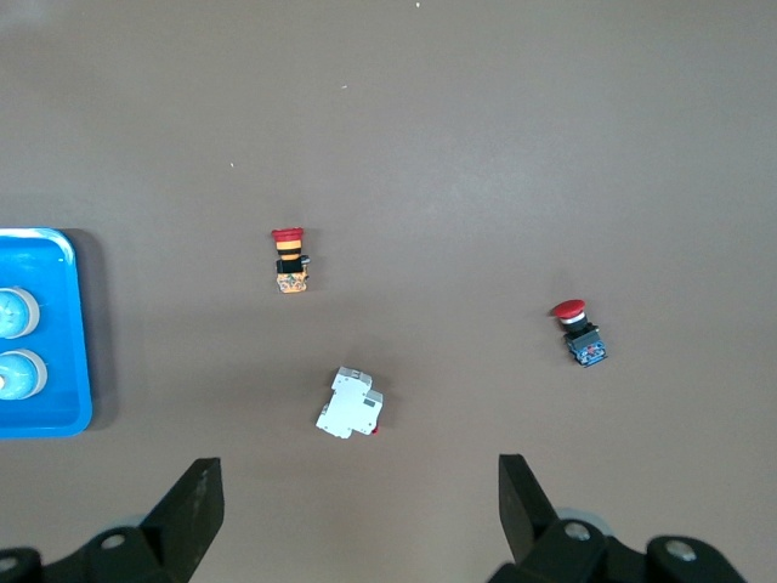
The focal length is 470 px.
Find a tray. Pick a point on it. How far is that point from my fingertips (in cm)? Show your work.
Where the fingertips would meet: pixel (360, 464), depth ≈ 16.4 cm
Tray: pixel (37, 255), depth ≈ 59.3 cm
Ahead = object depth - fingertip depth = 59.3 - 16.4 = 42.9 cm
Right of the fingertips ≈ -44.1 cm
Down from the fingertips ≈ -10.8 cm
Distance = √(ahead² + right² + down²) = √(42.9² + (-44.1)² + (-10.8)²) = 62.5 cm
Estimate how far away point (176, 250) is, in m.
0.591
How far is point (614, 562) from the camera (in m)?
0.099
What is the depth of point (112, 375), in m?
0.613
